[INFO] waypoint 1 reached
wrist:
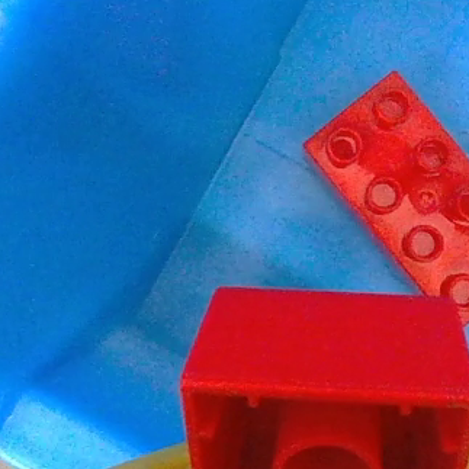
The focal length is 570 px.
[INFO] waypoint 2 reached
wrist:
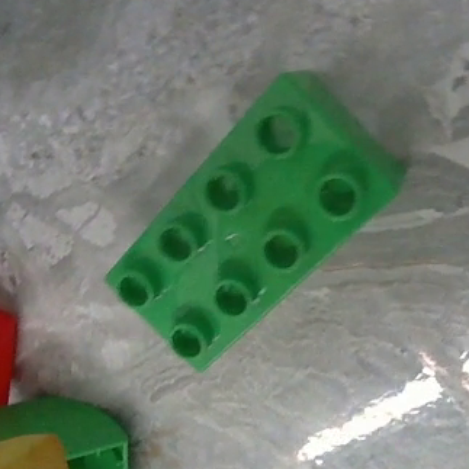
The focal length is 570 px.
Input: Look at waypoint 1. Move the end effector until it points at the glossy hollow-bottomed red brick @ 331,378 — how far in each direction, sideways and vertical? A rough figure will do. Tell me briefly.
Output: 0cm right and 3cm up.
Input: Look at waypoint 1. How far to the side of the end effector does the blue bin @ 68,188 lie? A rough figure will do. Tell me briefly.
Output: 4cm left.
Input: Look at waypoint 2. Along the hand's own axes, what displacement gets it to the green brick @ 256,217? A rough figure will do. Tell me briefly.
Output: Looks like 1cm left, 3cm up and 4cm forward.
